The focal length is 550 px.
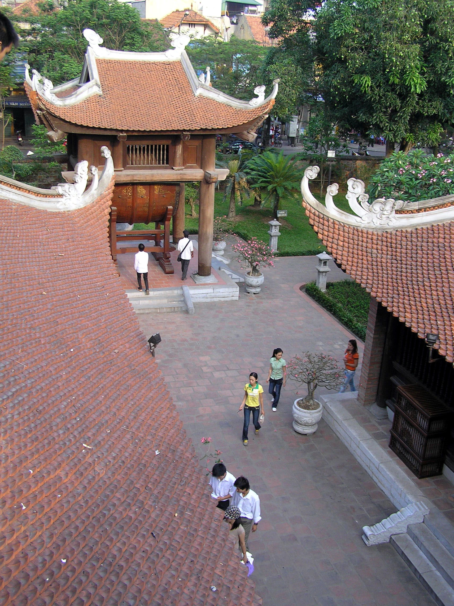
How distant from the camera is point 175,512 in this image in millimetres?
4809

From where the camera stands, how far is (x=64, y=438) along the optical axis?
4.99 m

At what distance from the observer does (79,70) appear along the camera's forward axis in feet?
104

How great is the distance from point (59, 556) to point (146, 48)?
36.4m

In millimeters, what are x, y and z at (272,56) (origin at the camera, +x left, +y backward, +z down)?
(-2301, -27969, -12496)

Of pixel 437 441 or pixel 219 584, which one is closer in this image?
pixel 219 584

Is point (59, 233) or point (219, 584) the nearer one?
point (219, 584)

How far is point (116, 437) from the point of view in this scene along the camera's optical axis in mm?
5383

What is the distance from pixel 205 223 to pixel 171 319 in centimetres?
333

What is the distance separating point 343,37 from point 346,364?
56.6 feet

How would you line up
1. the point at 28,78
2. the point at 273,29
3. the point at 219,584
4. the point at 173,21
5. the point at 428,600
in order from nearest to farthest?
the point at 219,584, the point at 428,600, the point at 28,78, the point at 273,29, the point at 173,21

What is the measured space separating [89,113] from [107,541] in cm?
1331

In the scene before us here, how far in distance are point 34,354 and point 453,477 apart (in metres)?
7.01

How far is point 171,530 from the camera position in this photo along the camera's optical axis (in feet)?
15.2

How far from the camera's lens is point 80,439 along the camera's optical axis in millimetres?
5102

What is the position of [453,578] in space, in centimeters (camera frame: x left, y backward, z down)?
(-309, -753, 375)

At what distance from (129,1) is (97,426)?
58776mm

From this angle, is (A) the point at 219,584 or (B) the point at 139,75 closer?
(A) the point at 219,584

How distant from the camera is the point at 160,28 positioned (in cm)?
4081

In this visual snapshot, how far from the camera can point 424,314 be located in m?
8.46

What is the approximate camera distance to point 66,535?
4125 millimetres

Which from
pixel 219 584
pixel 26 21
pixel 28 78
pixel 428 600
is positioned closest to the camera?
pixel 219 584

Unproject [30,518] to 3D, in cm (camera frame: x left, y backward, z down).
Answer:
(145, -409, 160)
